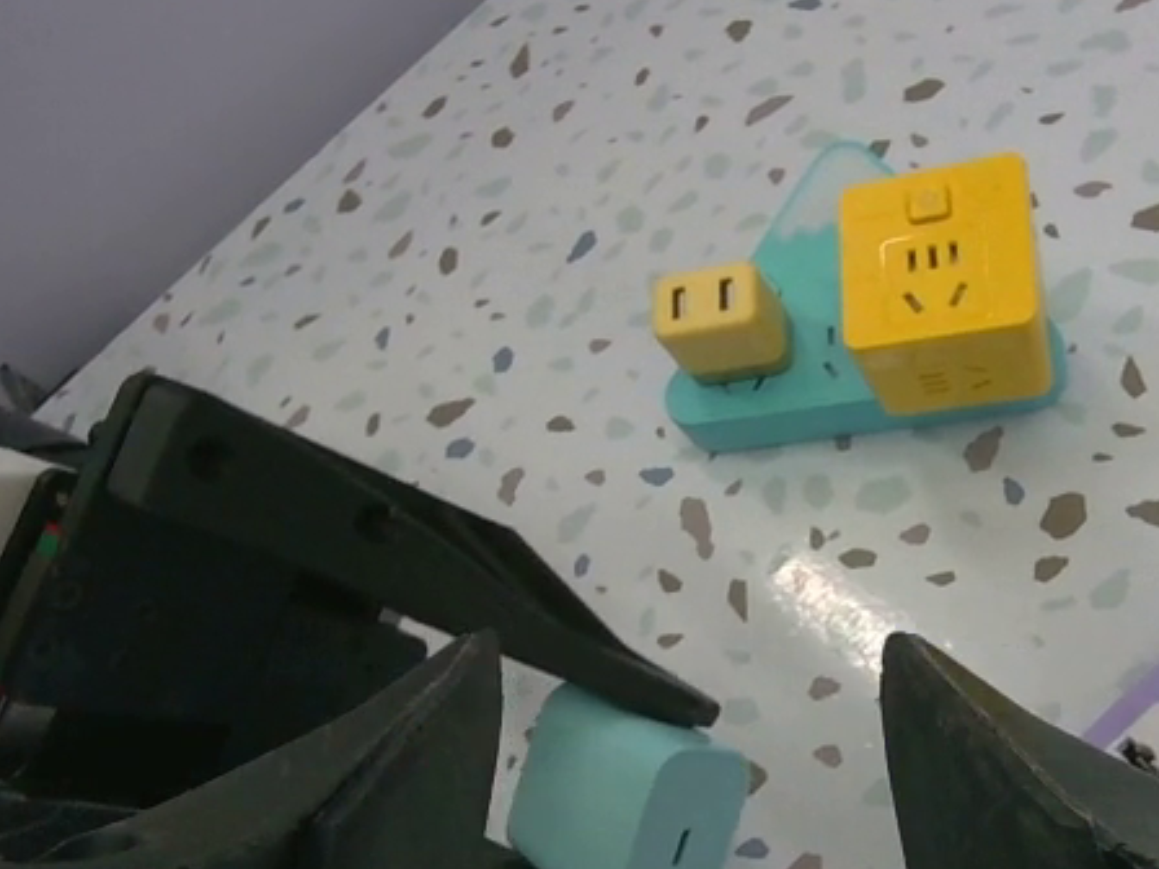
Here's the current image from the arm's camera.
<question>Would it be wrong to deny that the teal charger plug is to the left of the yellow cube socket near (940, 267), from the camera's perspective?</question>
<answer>yes</answer>
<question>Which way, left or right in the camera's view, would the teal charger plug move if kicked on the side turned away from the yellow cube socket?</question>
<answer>right</answer>
